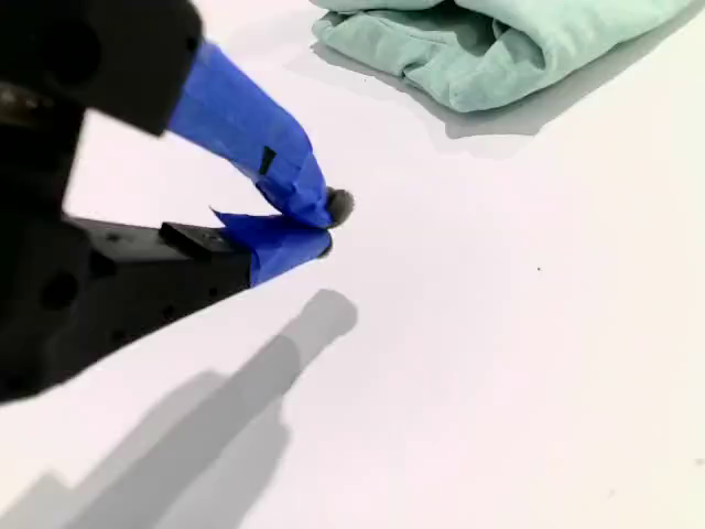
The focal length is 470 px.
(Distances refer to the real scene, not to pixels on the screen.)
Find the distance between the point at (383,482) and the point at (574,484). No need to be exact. approximately 5 cm
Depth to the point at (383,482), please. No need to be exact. approximately 12 cm
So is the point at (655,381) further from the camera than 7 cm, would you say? yes
